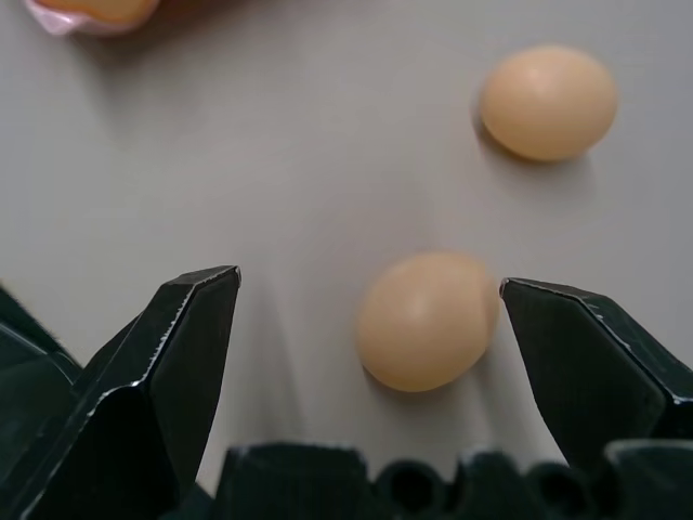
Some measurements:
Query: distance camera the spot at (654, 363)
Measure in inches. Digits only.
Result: 2.4
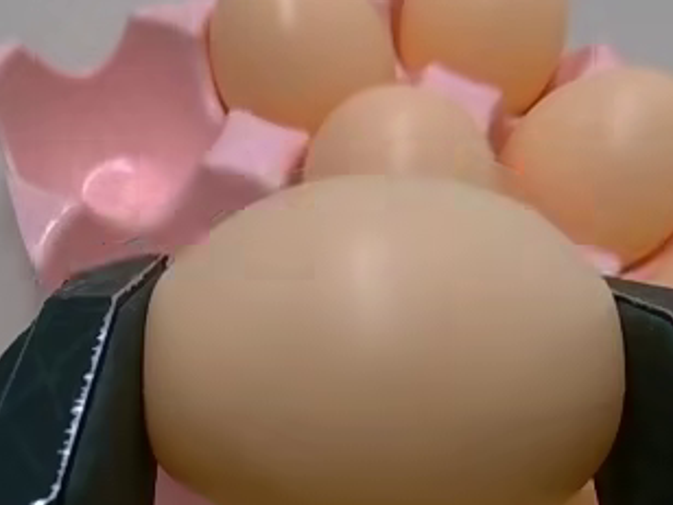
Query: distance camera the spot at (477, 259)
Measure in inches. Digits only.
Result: 3.2
